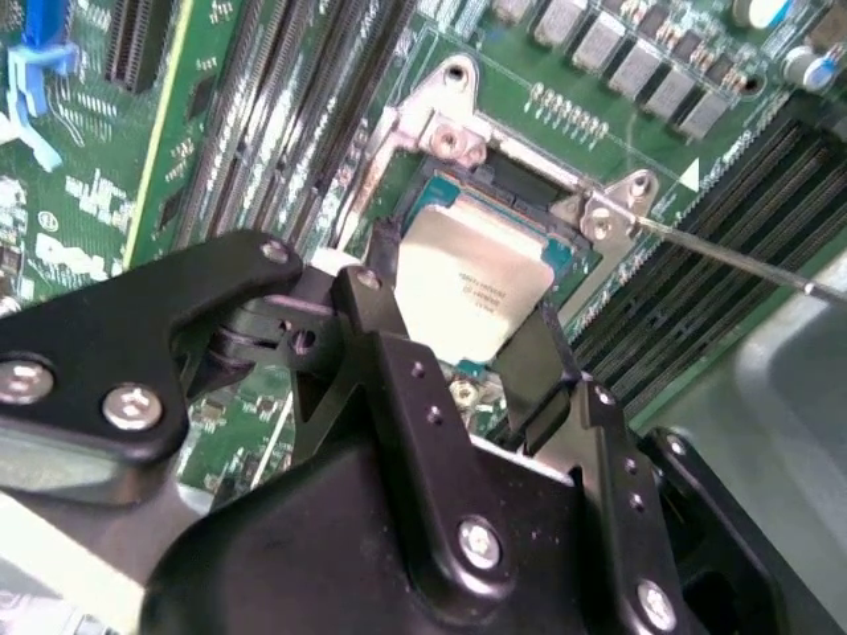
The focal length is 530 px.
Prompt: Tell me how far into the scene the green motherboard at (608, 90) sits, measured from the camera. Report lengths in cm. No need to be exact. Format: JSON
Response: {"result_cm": 12}

